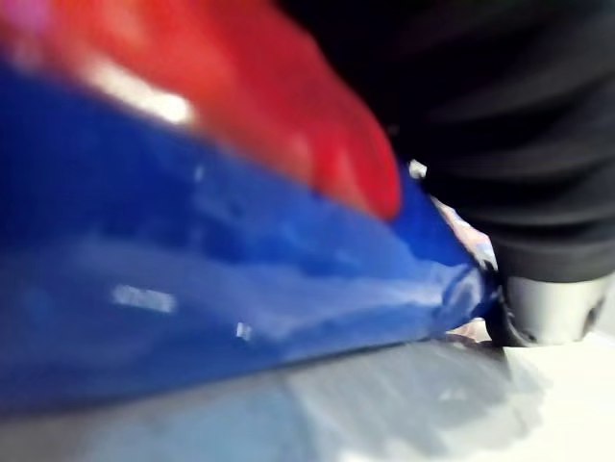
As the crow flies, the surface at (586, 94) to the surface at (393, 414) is 12.0 centimeters.
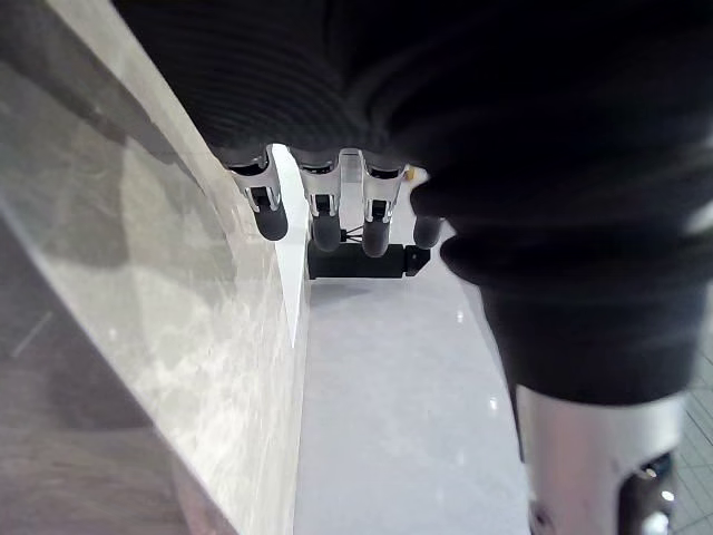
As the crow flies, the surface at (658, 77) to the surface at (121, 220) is 10.5 centimeters.
